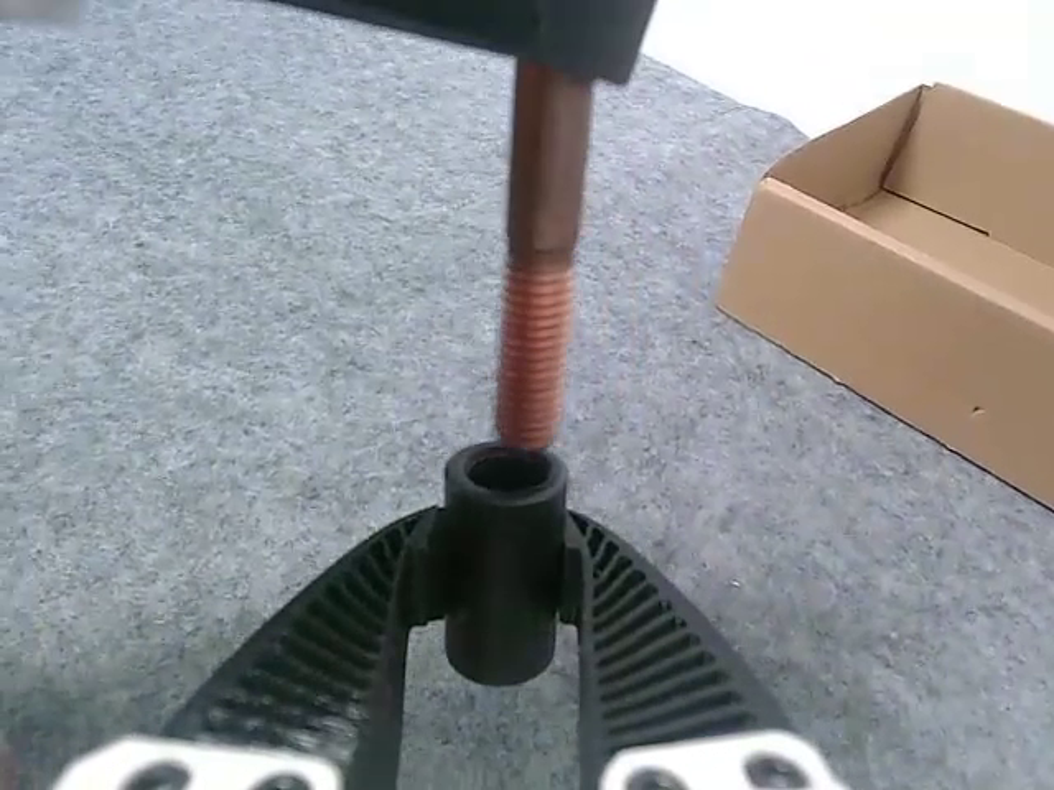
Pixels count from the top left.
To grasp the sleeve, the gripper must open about 0.02 m.
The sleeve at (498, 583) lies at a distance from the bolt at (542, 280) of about 0.05 m.
